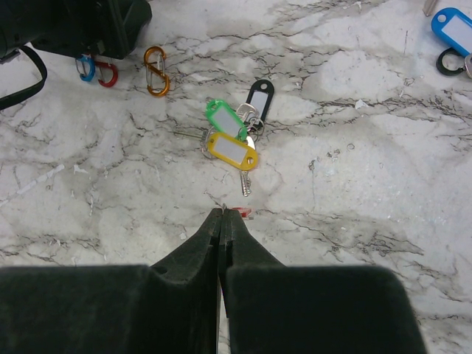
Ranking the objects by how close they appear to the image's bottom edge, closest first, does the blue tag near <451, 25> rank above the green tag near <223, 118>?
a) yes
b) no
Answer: b
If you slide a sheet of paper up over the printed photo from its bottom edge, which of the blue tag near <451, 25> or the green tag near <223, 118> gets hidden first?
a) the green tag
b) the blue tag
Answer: a
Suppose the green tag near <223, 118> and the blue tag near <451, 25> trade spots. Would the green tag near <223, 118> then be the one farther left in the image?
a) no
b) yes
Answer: a
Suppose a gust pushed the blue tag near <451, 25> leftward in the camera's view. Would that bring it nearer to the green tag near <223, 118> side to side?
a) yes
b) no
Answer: a
